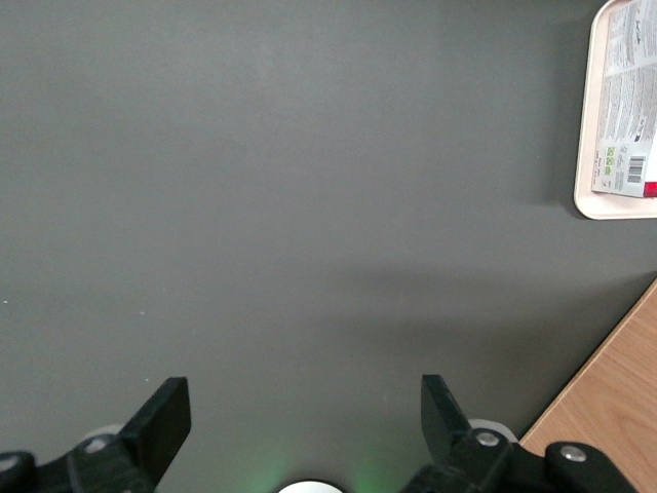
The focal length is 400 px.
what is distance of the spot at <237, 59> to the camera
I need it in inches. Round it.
20 in

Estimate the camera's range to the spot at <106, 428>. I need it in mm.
650 mm

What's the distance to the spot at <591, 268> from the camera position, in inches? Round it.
22 in

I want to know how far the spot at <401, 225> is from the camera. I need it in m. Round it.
0.55 m

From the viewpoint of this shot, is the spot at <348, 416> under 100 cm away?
Yes

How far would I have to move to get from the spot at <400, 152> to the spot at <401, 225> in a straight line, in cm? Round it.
10 cm

